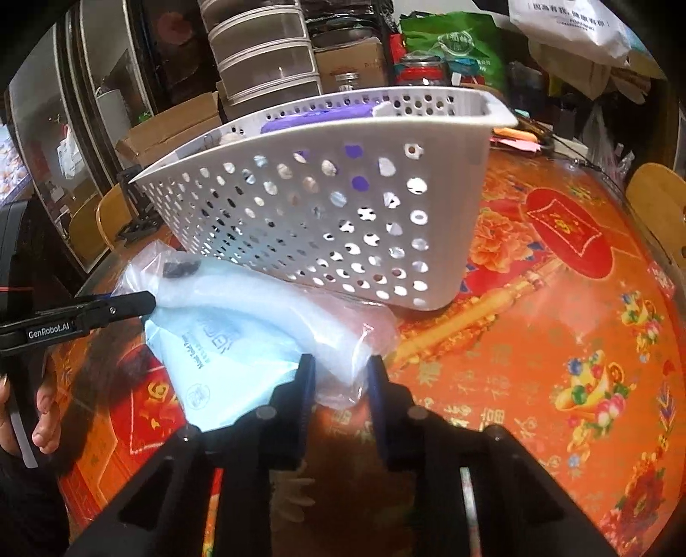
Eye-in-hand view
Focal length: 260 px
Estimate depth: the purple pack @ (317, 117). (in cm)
The depth is 19.9 cm.
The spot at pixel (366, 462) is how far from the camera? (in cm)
Depth: 11.5 cm.
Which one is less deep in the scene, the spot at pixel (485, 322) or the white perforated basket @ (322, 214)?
The white perforated basket @ (322, 214), by the look of it.
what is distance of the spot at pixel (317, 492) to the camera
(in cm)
It's roughly 10.8 cm from the lens.
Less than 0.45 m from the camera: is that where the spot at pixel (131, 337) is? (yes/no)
Yes.
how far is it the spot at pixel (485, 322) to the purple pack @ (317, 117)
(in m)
roughly 0.218 m
